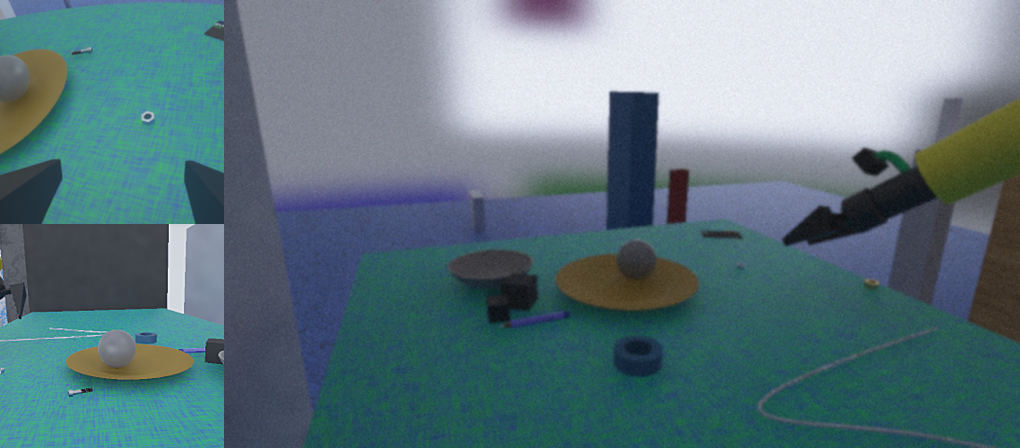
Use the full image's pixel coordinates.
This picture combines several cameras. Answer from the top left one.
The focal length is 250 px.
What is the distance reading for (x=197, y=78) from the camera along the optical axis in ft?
0.91

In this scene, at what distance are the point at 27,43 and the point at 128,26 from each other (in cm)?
20.7

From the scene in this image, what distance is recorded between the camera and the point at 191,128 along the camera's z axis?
0.23m

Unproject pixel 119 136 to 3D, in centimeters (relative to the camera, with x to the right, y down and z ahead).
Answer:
(0.8, 2.5, 25.2)

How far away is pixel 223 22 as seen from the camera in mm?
348

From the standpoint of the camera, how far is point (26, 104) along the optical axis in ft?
1.06

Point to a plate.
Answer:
(3,122)

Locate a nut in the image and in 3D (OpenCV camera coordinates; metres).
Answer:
[146, 116], at (0.037, 0.004, 0.256)

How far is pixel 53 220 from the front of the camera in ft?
0.68

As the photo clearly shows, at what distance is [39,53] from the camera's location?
38.8 centimetres

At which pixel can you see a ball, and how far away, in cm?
(7, 79), 29.1 cm

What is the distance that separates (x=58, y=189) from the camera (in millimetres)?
228

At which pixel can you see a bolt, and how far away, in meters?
(83, 51), 0.370 meters

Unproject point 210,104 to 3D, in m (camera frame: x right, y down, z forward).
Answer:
(0.104, -0.009, 0.248)

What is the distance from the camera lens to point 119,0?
268.3 centimetres
